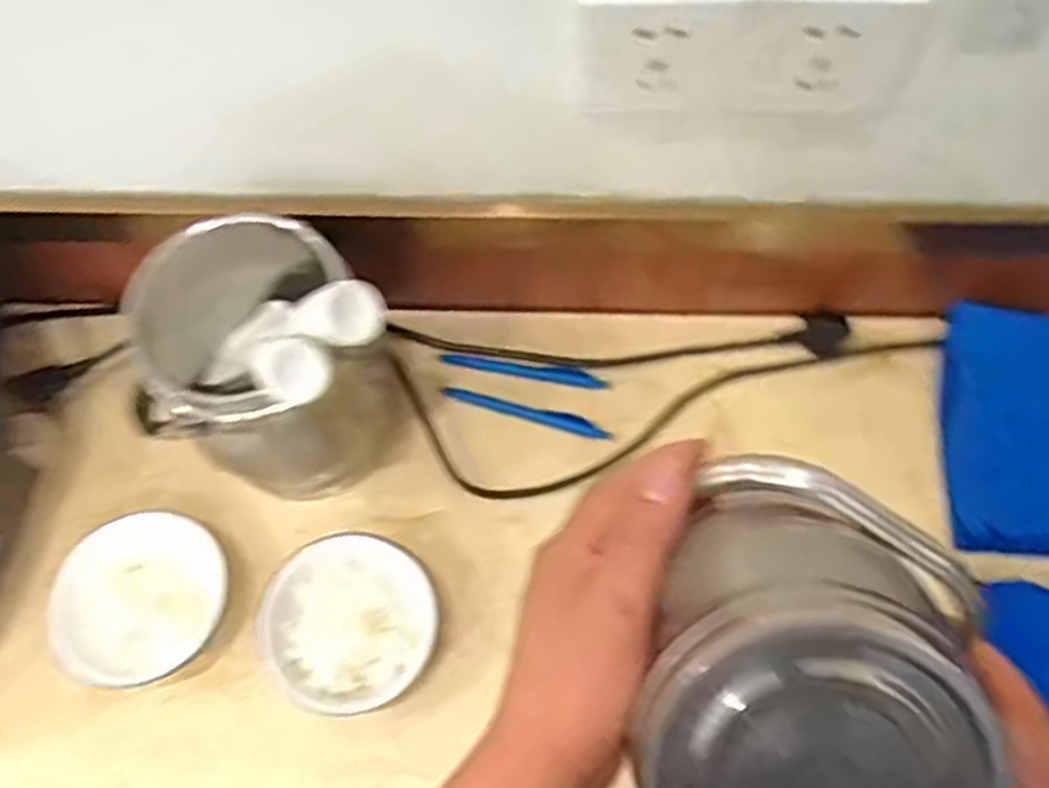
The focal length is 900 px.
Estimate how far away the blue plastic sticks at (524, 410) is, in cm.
70.1
